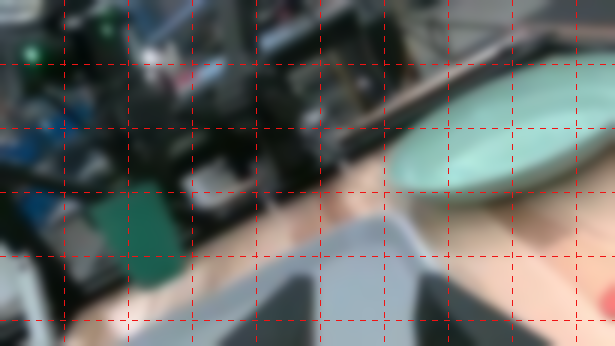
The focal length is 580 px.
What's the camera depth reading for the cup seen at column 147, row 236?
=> 26.7 in.
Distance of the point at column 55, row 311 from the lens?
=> 32.2 in.
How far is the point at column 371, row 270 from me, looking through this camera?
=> 19.7 in.
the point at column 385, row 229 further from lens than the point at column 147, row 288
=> No.
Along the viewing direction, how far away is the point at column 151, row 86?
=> 23.2 in.
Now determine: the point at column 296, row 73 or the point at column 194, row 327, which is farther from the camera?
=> The point at column 296, row 73.
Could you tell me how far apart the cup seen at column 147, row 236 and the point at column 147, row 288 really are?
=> 3.0 in.
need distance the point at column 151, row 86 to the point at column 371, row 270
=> 11.4 in.
